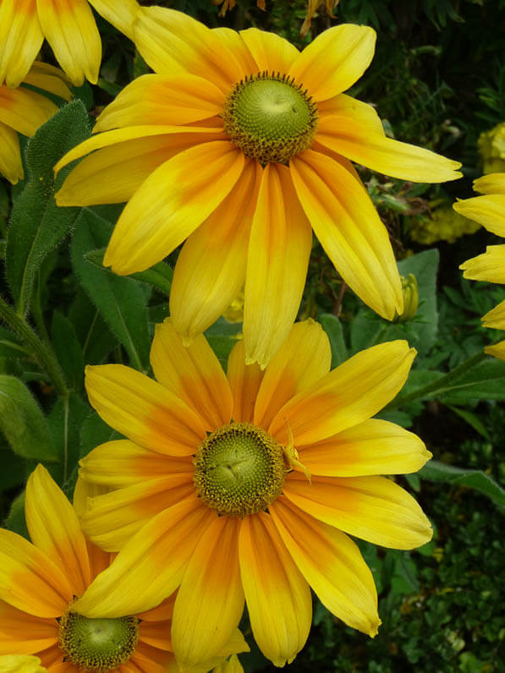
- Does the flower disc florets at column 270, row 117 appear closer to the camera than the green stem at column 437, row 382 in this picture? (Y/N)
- Y
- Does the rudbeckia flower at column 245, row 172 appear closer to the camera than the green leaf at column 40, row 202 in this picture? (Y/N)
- Y
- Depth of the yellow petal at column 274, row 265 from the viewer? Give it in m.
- approximately 0.302 m
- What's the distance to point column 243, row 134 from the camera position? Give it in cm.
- approximately 31.5 cm
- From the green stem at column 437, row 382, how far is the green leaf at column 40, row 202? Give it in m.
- approximately 0.138 m
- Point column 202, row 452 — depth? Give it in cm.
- approximately 33.0 cm
